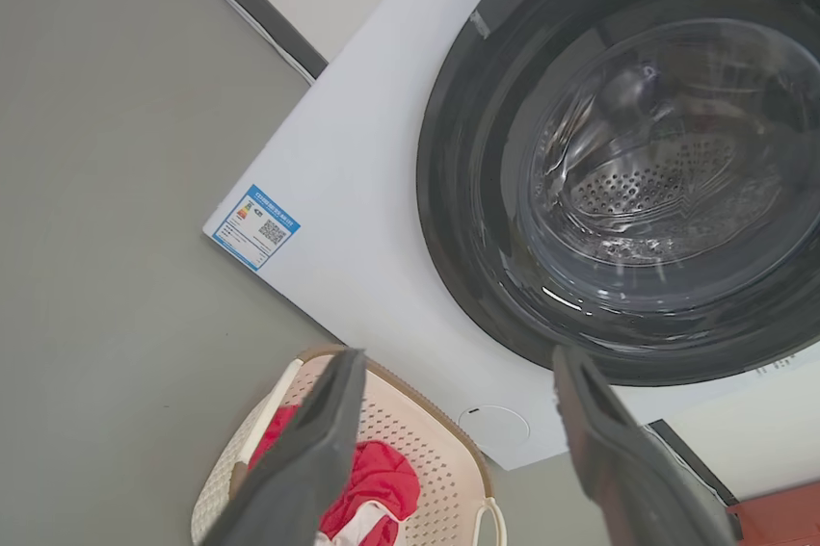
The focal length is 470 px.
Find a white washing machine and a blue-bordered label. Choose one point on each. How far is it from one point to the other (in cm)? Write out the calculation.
White washing machine: pixel (687, 166), depth ≈ 51.1 cm
Blue-bordered label: pixel (259, 226), depth ≈ 64.6 cm
Gap in the image plane ≈ 52.9 cm
Depth gap = 64.6 - 51.1 = 13.5 cm
Straight-line distance = √(gap in the image plane² + depth gap²) = √(52.9² + 13.5²) = 54.6 cm
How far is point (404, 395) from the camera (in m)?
0.60
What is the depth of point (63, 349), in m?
0.47
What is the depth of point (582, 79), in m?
0.44
